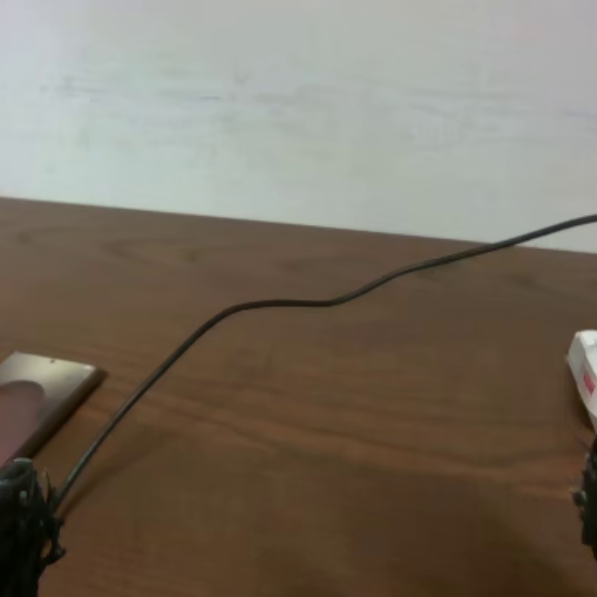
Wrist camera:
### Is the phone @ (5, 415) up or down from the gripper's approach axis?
down

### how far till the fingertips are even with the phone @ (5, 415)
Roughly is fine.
around 198 millimeters

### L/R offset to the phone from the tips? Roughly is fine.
182 millimeters left

